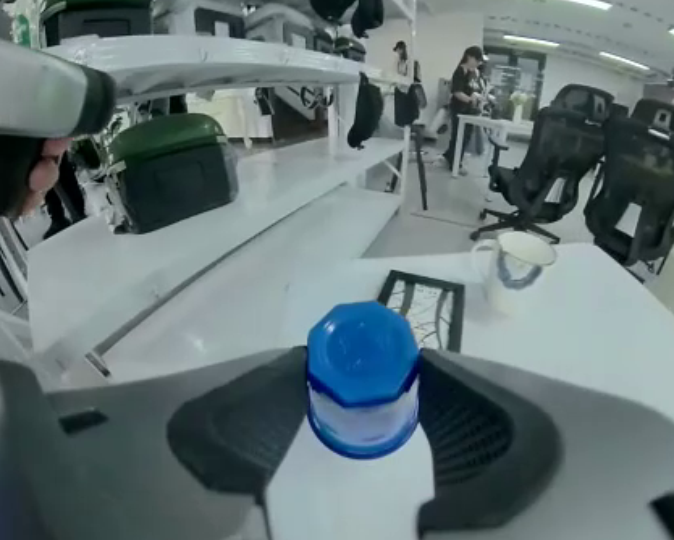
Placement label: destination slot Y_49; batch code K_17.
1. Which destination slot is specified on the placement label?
The specified destination slot is Y_49.
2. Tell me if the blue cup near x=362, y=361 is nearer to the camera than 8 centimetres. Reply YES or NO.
NO
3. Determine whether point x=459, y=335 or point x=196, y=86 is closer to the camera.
point x=459, y=335
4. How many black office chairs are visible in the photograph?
Two chairs.
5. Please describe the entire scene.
A gripper holds a blue object between its two dark jaws above a white table, on which a white mug and a black-framed item rest. White shelving holding dark containers stands to the left, while black office chairs are on the right. People are standing in the background of a bright room with ceiling lights.
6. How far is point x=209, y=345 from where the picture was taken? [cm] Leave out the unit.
84.0
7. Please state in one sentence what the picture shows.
The picture shows a gripper grasping a blue object over a white table in a bright indoor workspace.
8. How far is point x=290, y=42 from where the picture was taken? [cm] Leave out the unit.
66.1
